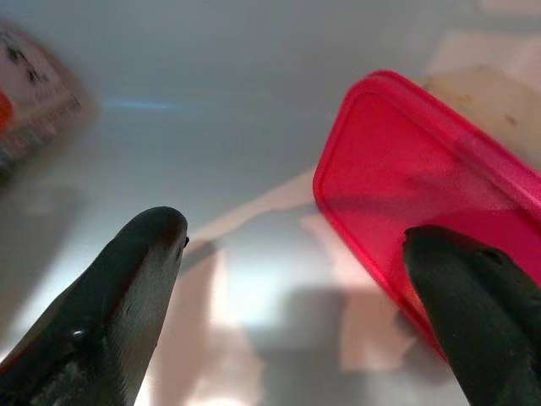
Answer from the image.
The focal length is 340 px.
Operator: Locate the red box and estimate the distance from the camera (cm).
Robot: x=431, y=195, 10.5 cm
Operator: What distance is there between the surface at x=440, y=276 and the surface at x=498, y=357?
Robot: 2.1 cm
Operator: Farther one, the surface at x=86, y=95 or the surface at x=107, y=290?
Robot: the surface at x=86, y=95
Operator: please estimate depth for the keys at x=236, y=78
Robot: can't see any keys
